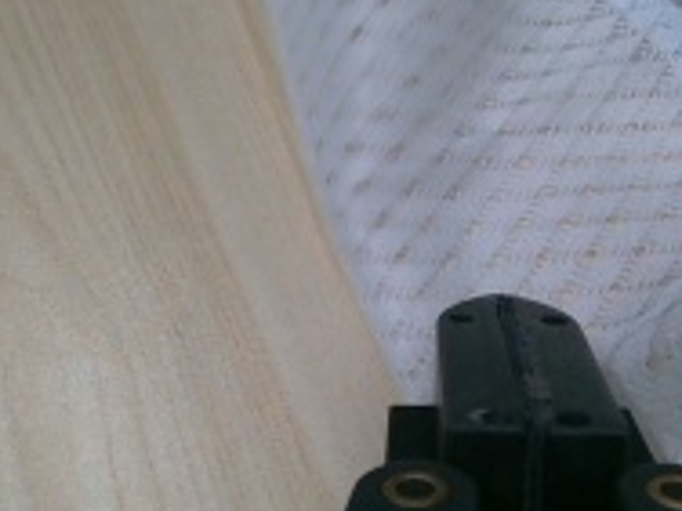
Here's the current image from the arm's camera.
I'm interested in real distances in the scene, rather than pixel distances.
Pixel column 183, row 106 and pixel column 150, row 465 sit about 2.6 inches from each other.
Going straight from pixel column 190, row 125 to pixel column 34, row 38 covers 1.7 inches.
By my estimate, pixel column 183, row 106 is 5.8 inches from the camera.
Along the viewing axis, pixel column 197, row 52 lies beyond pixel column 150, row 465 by 1.5 inches.
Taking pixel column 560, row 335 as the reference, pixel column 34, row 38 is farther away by 3.0 inches.
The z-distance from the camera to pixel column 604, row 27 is 5.6 inches.
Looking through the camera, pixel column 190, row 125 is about 5.8 inches away.
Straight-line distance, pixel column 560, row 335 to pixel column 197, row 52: 3.8 inches.
